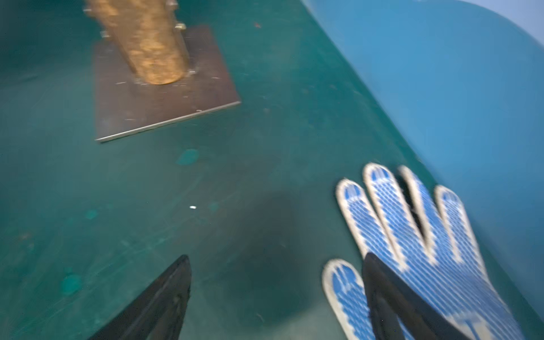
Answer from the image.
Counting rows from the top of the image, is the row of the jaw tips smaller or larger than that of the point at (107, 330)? The row number is smaller for the jaw tips.
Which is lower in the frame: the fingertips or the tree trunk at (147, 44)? The fingertips are lower in the frame.
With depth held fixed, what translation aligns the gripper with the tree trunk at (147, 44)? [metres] The end effector points straight at the tree trunk at (147, 44) after shifting 0.122 m to the left and 0.103 m up.
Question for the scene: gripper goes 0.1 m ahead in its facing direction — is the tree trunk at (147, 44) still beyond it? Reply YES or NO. YES
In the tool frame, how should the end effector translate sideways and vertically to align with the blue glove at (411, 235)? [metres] The alignment correction needed for the blue glove at (411, 235) in the end effector's frame is 0.133 m to the right and 0.050 m down.
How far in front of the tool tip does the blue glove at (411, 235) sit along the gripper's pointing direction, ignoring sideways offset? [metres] Counting only the direction the gripper points, the blue glove at (411, 235) is ahead of the jaw tips by 0.072 m.
